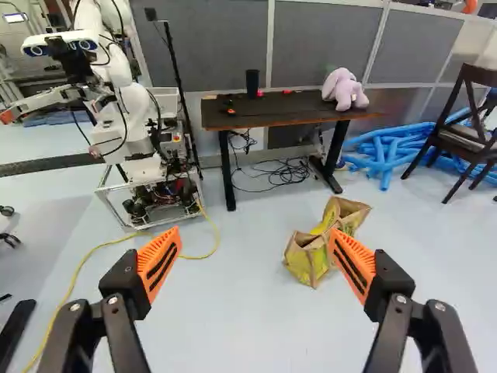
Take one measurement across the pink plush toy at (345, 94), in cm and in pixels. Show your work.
True span: about 26.7 cm
Edge pixels: (328, 76), (358, 107)
Apparent span = sqrt((358 - 328)^2 + (107 - 76)^2) = 43 px
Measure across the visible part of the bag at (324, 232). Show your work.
True span: about 48.5 cm
Edge pixels: (297, 278), (345, 199)
Apparent span = sqrt((345 - 297)^2 + (278 - 199)^2) = 92 px
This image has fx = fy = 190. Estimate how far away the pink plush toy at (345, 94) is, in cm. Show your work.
Distance from the camera = focal length * true span / apparent span = 190 * 26.7 / 43 = 118.0 cm
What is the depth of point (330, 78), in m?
1.123
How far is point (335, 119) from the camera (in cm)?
105.4
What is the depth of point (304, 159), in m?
1.886
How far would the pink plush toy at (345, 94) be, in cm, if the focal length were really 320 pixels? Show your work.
Distance from the camera = focal length * true span / apparent span = 320 * 26.7 / 43 = 198.7 cm
